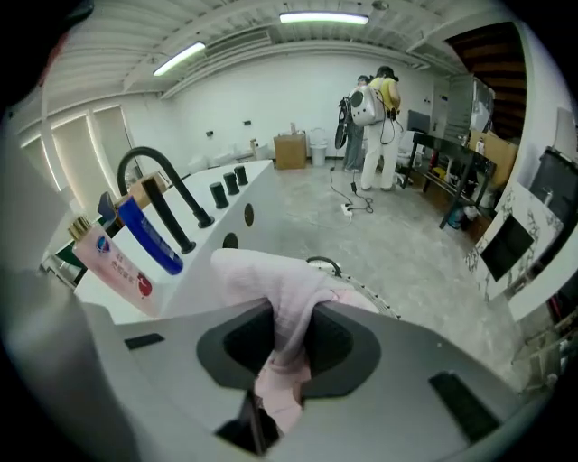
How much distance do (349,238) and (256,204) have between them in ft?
2.667

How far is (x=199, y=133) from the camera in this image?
9.896ft

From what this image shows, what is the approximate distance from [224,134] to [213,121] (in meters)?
0.506

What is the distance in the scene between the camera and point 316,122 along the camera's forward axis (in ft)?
8.967

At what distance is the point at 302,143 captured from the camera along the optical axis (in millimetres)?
2415

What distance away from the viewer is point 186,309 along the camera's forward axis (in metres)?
0.251

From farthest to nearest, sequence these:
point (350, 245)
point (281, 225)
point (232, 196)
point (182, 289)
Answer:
1. point (281, 225)
2. point (350, 245)
3. point (232, 196)
4. point (182, 289)

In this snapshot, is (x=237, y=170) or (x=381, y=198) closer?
(x=237, y=170)

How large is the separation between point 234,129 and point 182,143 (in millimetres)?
1890

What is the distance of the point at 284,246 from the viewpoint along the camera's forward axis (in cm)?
110.3

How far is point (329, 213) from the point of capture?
4.641ft

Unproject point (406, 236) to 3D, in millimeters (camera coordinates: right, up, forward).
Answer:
(1046, -47, 1046)

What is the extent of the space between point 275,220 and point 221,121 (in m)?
3.824

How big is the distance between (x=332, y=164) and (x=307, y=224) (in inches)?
91.88

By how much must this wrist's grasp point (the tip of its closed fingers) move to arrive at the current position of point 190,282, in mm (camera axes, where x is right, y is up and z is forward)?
(-246, -73, 169)

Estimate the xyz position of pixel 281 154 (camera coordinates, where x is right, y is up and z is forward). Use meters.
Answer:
(-0.252, 1.601, 2.602)

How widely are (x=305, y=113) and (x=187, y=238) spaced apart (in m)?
3.692

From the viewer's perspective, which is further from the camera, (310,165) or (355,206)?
(310,165)

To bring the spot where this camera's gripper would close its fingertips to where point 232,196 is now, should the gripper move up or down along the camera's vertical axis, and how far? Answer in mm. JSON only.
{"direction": "up", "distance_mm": 202}

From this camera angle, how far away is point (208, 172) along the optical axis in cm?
101.8

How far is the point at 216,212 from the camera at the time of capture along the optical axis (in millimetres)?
447

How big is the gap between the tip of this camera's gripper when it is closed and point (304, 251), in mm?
952

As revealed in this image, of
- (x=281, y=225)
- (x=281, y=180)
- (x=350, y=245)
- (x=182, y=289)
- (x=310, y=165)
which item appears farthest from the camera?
(x=310, y=165)

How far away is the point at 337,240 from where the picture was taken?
3.633ft

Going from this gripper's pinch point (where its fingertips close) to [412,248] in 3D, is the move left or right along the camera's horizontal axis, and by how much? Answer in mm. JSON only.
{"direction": "right", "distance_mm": 1017}

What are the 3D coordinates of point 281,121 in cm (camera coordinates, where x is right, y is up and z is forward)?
(-29.9, 271.4, 280.2)

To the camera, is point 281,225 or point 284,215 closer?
point 281,225
